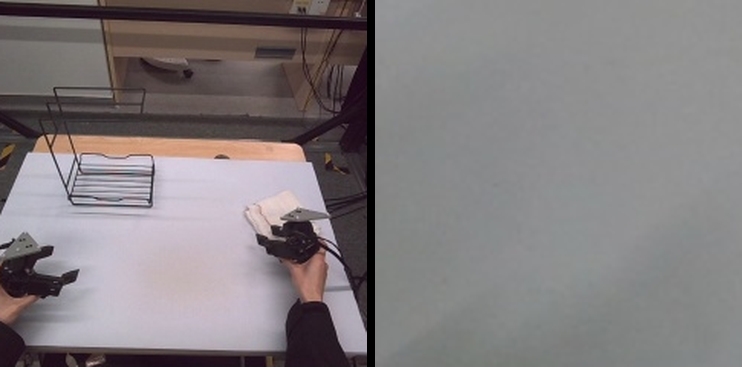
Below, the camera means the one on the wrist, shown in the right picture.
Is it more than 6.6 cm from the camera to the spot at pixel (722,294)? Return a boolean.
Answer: True
